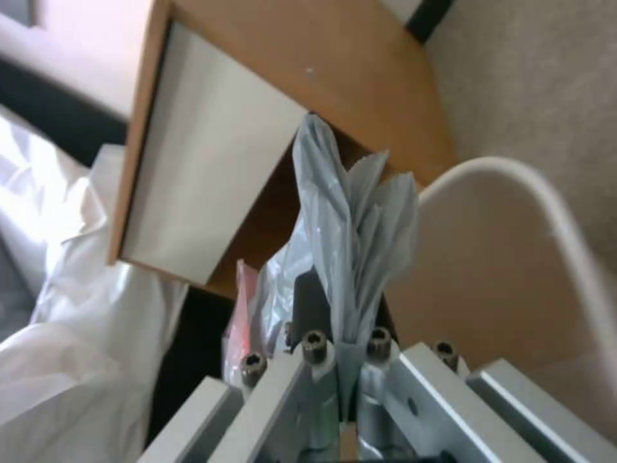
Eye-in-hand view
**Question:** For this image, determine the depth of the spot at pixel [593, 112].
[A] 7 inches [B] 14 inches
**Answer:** [B] 14 inches

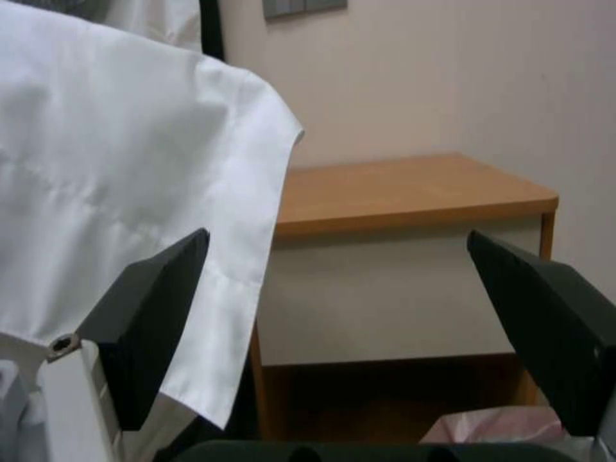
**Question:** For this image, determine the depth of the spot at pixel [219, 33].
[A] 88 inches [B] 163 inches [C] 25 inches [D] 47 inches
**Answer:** [C] 25 inches

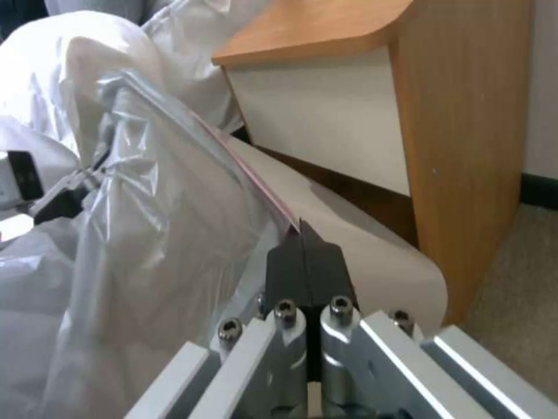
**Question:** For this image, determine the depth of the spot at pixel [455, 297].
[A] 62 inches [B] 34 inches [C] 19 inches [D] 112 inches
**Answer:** [C] 19 inches

